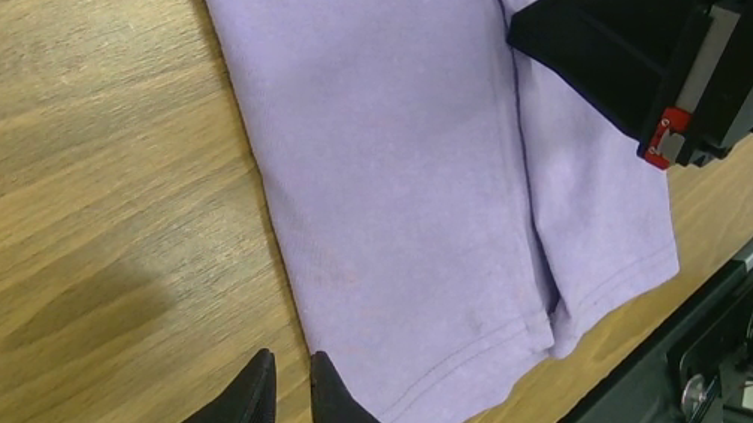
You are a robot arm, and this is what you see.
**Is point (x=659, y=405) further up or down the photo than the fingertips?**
In the photo, point (x=659, y=405) appears further down.

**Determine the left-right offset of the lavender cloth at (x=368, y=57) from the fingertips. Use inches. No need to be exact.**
1 inch to the right, approximately.

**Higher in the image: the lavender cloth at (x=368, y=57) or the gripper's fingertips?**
The lavender cloth at (x=368, y=57) is higher in the image.

